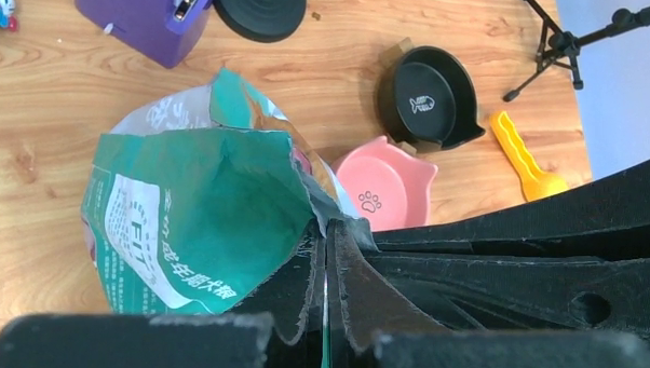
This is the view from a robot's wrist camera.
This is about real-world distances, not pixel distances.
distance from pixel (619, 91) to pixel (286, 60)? 574mm
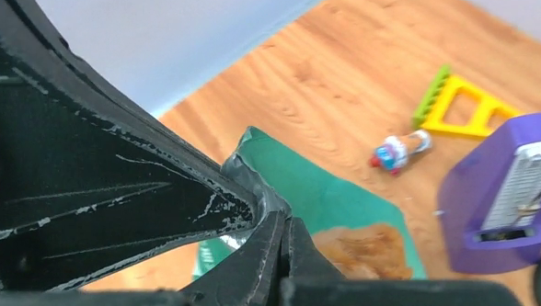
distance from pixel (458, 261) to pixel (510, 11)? 392mm
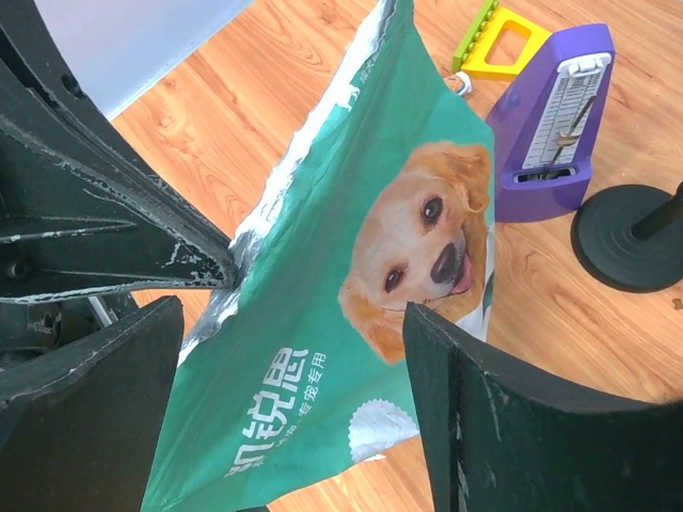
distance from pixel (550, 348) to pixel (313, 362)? 332mm
